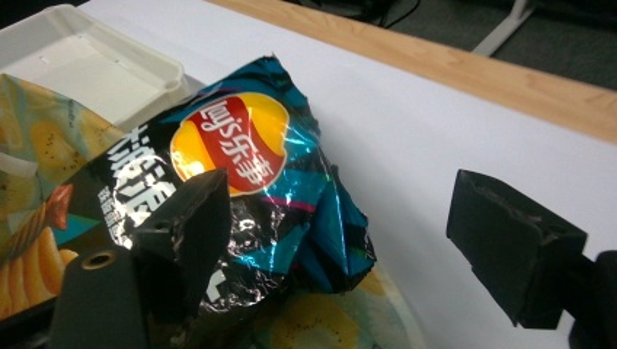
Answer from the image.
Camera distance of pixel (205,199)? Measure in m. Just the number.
0.078
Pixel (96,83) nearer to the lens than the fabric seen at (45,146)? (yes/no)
no
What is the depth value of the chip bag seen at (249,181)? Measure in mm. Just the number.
130
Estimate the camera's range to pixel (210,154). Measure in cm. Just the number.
13.9
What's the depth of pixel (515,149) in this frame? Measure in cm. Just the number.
22.9
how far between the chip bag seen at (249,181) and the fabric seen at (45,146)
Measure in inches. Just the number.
6.6
